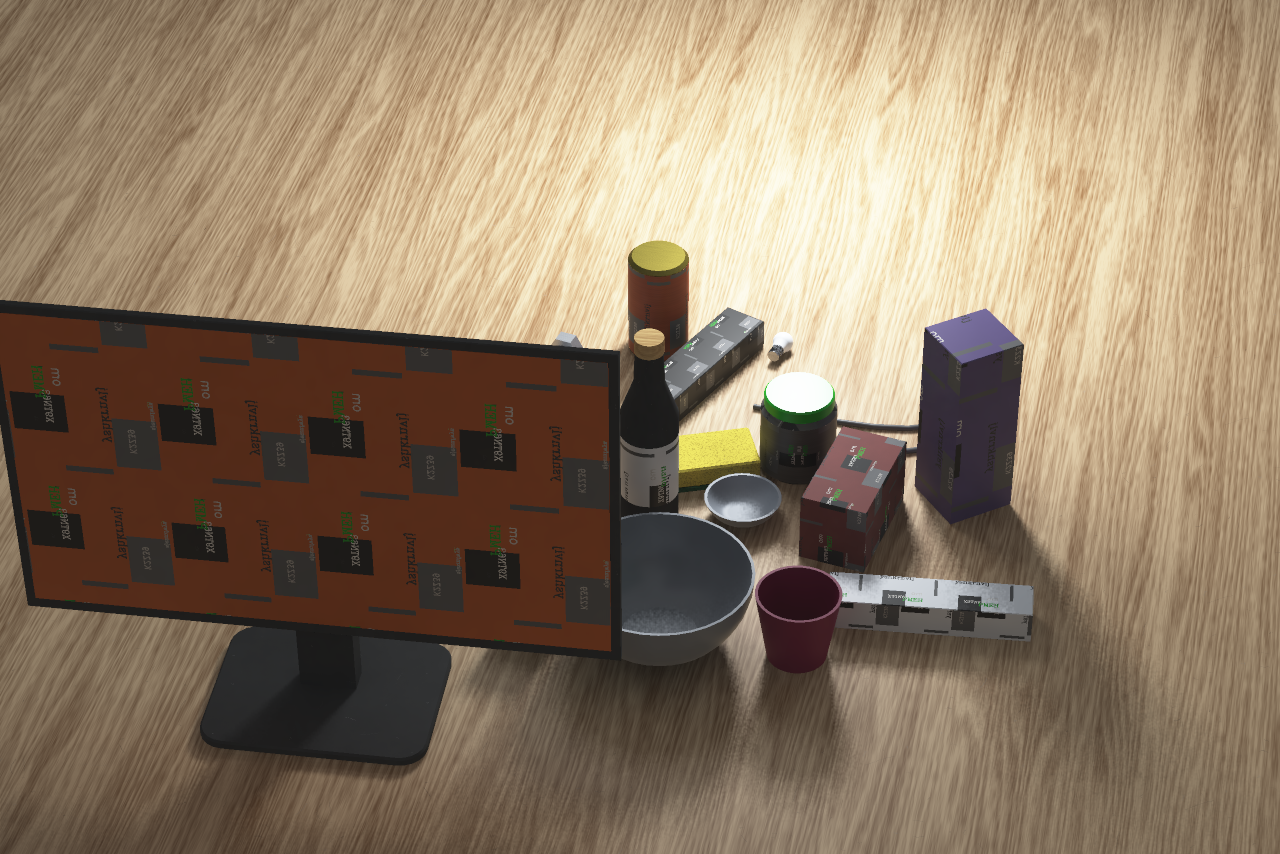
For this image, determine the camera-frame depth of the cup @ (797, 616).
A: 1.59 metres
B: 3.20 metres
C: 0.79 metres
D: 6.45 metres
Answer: B: 3.20 metres
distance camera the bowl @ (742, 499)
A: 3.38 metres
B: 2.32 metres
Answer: A: 3.38 metres
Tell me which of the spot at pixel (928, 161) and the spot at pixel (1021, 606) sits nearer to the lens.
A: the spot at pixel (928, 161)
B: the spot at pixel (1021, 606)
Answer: B: the spot at pixel (1021, 606)
